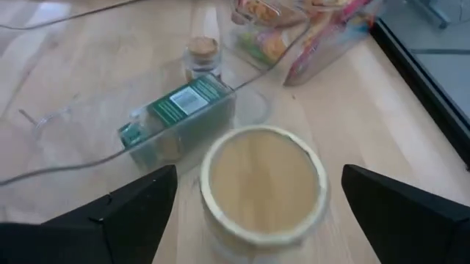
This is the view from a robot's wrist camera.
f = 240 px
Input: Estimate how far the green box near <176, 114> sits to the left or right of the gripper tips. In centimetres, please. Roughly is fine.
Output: Left 6 centimetres.
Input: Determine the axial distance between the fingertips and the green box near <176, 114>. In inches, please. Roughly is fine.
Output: 4 inches.
